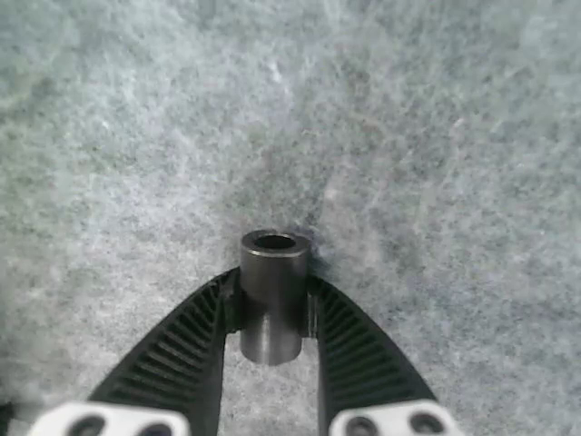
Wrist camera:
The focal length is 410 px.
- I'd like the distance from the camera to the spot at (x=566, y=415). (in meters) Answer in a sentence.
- The range from the camera to the spot at (x=566, y=415) is 0.138 m.
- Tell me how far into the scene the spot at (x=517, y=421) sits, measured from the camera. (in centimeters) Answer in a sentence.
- Along the camera's viewing axis, the spot at (x=517, y=421) is 13.9 cm out.
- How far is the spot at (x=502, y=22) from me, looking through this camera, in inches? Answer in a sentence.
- The spot at (x=502, y=22) is at a depth of 4.0 in.
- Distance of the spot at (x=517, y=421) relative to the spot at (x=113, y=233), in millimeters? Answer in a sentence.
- The direct distance between the spot at (x=113, y=233) and the spot at (x=517, y=421) works out to 146 mm.
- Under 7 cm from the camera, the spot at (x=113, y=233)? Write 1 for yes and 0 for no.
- 0
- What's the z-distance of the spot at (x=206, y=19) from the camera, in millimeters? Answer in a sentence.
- The spot at (x=206, y=19) appears at a camera distance of 104 mm.
